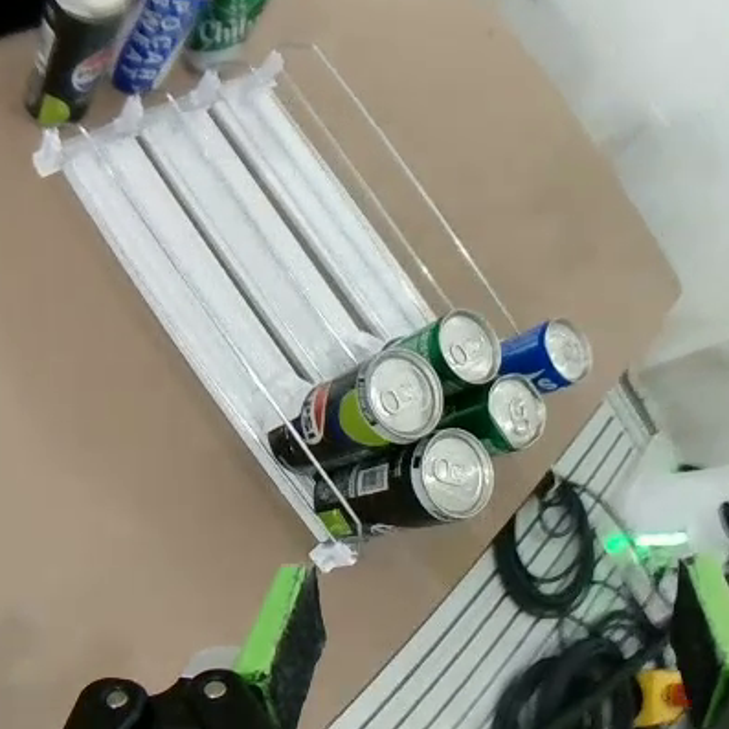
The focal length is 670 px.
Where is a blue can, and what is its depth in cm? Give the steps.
Pixel: (551, 353)
Edge pixels: (531, 330), (559, 388)
Size in pixels = √((559 - 531)² + (388 - 330)²) = 64 px
Physical size ≈ 4.7 cm
Depth = focal length × physical size / size in pixels = 670 × 4.7 / 64 = 49.2 cm
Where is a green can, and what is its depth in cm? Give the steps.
Pixel: (461, 344)
Edge pixels: (436, 321), (470, 388)
Size in pixels = √((470 - 436)² + (388 - 321)²) = 75 px
Physical size ≈ 4.7 cm
Depth = focal length × physical size / size in pixels = 670 × 4.7 / 75 = 42.0 cm
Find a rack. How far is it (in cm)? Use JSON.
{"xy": [261, 265], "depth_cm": 51.0}
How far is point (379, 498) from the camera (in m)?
0.399
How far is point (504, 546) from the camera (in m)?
0.756
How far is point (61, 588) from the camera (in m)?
0.370
